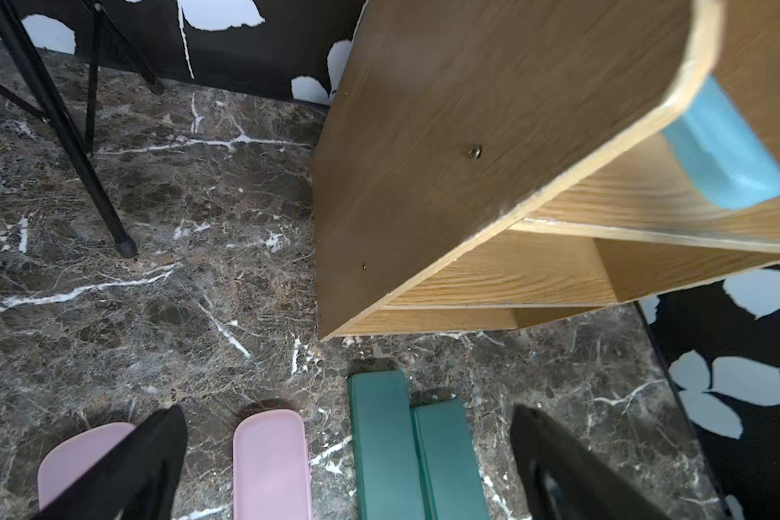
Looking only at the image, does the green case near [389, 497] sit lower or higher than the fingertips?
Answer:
The green case near [389, 497] is lower in the image.
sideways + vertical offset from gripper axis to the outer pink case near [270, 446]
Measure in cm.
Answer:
It's 8.6 cm left and 24.4 cm down in the gripper's frame.
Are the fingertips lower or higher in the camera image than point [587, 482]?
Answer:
In the camera image, the fingertips appear higher than point [587, 482].
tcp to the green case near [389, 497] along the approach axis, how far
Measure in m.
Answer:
Approximately 0.132 m.
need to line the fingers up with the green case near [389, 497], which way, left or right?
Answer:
Right, as far as I can tell.
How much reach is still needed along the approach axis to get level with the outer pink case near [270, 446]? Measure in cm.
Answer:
Roughly 14.8 cm ahead of the tips.
